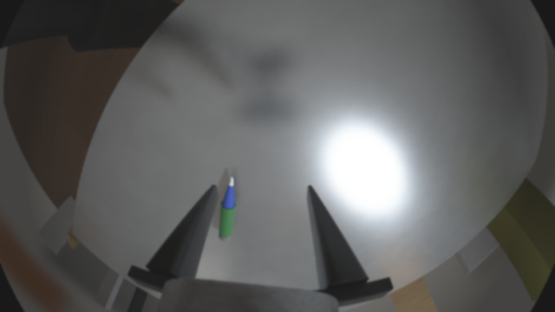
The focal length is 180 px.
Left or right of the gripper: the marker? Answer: left
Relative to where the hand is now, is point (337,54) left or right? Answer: right
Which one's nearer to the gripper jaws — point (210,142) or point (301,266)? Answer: point (210,142)
